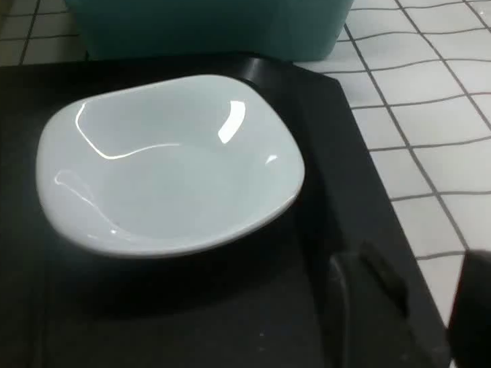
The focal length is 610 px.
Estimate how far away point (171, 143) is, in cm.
34.5
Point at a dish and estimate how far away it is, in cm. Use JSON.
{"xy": [167, 166], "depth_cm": 33.2}
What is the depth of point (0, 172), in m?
0.35
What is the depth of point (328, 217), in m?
0.27
